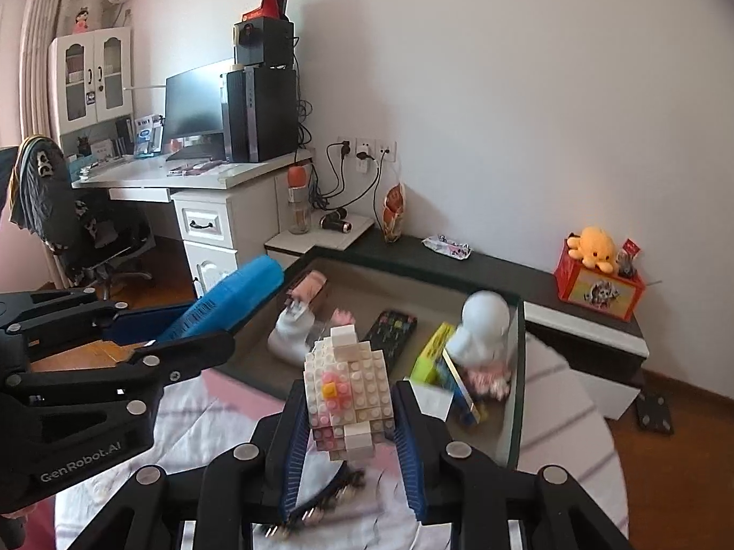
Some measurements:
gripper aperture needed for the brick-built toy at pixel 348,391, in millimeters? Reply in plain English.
The brick-built toy at pixel 348,391 measures 26 millimeters across.

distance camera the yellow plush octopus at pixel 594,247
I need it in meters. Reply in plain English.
The camera sees the yellow plush octopus at pixel 594,247 at a depth of 0.862 meters.

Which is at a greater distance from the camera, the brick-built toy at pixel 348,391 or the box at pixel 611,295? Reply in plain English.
Of the two, the brick-built toy at pixel 348,391 and the box at pixel 611,295, the farther is the box.

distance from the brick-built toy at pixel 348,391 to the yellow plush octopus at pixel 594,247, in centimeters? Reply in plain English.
The segment joining the brick-built toy at pixel 348,391 and the yellow plush octopus at pixel 594,247 has a length of 114.7 centimeters.

